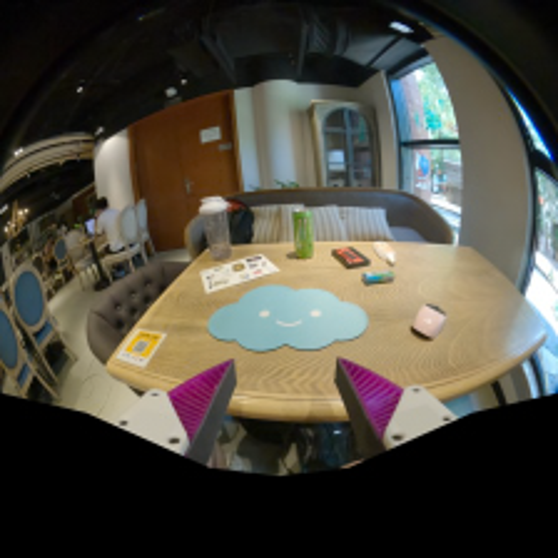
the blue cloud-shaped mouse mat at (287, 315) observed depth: 0.434 metres
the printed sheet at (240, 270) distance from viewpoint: 0.639 metres
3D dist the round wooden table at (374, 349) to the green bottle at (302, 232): 0.406 metres
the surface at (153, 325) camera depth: 0.434 metres
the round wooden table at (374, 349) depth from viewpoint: 0.326 metres
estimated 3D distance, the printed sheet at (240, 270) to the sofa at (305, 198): 1.170 metres
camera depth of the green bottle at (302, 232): 0.629 metres
